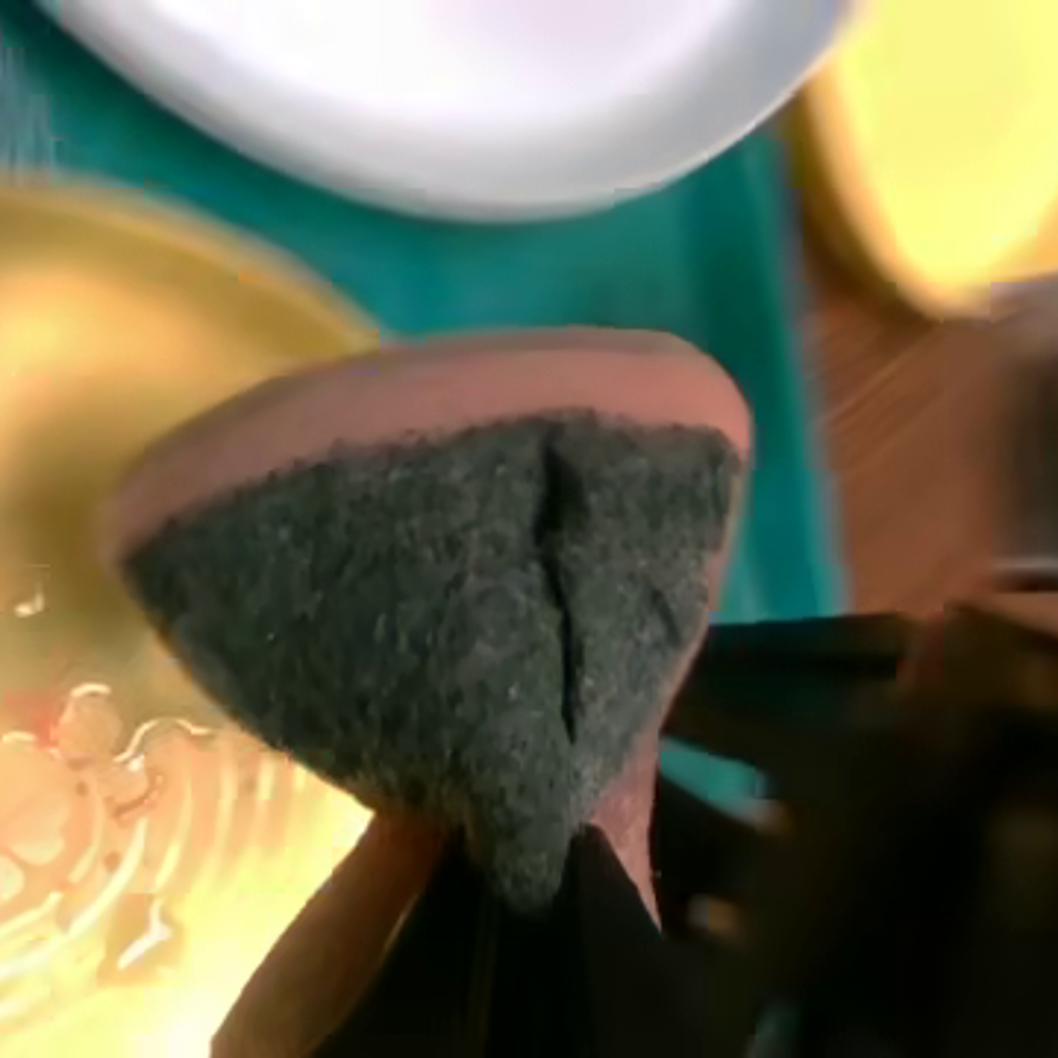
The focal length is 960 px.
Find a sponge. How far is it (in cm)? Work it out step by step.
Position in the image: (418, 542)
Opposite edges: (114, 512), (695, 646)
Size in the image = √((695 − 114)² + (646 − 512)²) = 596 px
Physical size ≈ 5.9 cm
Distance = focal length × physical size ÷ size in the image = 960 × 5.9 ÷ 596 = 9.5 cm
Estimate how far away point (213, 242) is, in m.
0.151
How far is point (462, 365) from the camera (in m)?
0.093
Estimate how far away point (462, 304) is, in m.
0.181
